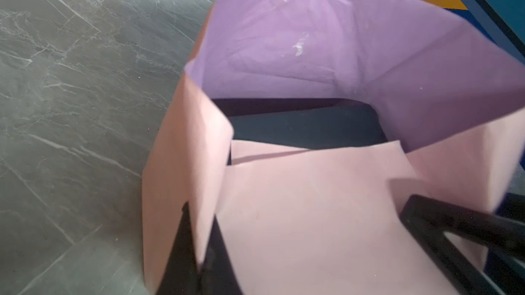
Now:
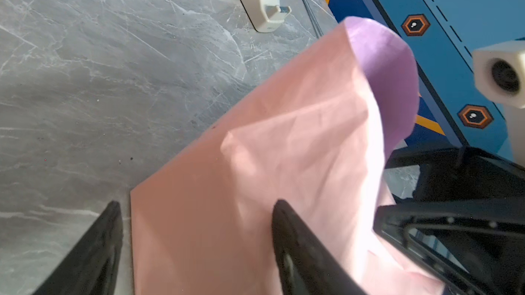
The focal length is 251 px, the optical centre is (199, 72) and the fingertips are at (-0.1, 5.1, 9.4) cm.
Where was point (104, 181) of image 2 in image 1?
[132, 142]
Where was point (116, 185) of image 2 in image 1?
[142, 148]
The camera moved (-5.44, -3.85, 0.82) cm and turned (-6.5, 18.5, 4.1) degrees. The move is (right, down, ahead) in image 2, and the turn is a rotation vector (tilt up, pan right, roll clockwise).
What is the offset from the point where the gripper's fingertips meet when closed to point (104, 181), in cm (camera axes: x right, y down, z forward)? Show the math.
Same point in image 1: (132, 142)
Lens distortion: small
With the camera's turn undone = (132, 142) rotated by (6.5, -18.5, -4.1) degrees = (42, 128)
Disparity in x = 42 − 104 = -62 px
Pixels from centre = 42 − 199 = -157 px
Depth = (focal length × move right − pixels from centre × move ahead) ÷ disparity = (251 × (-5.44) − (-157) × 0.82) ÷ (-62) = (-1365.44 − (-128.74)) ÷ (-62) = -1236.7 ÷ (-62) = 19.9 cm
Right of the camera ≈ -7.5 cm
Down from the camera ≈ 8.2 cm
Offset = (right, down, depth) − fingertips = (-7.5, 8.2, 19.9) − (-0.1, 5.1, 9.4) = (-7.4, 3.1, 10.5) cm
Is that point where the fingertips would close? no
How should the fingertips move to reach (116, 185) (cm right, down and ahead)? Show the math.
Same point in image 1: (142, 148)
Lens distortion: small
With the camera's turn undone = (142, 148) rotated by (6.5, -18.5, -4.1) degrees = (55, 133)
Disparity in x = 55 − 116 = -61 px
Pixels from centre = 55 − 199 = -144 px
Depth = (focal length × move right − pixels from centre × move ahead) ÷ disparity = (251 × (-5.44) − (-144) × 0.82) ÷ (-61) = (-1365.44 − (-118.08)) ÷ (-61) = -1247.36 ÷ (-61) = 20.4 cm
Right of the camera ≈ -6.7 cm
Down from the camera ≈ 8.6 cm
Offset = (right, down, depth) − fingertips = (-6.7, 8.6, 20.4) − (-0.1, 5.1, 9.4) = (-6.6, 3.5, 11.0) cm
Is that point where the fingertips would close? no
